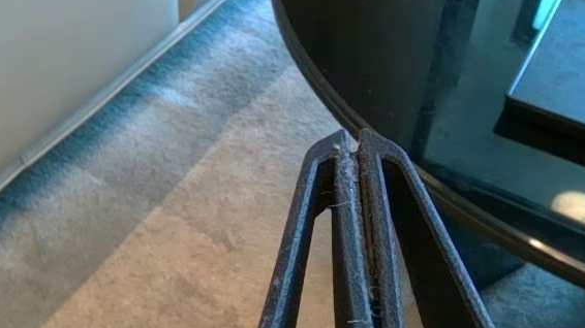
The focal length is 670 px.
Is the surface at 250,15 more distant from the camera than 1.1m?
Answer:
Yes.
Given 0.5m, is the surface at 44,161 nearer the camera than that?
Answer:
No.
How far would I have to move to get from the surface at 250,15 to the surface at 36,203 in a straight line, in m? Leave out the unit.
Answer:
0.611
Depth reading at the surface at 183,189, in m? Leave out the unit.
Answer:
1.092
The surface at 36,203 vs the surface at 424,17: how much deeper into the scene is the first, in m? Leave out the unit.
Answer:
0.399
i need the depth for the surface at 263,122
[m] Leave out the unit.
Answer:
1.205
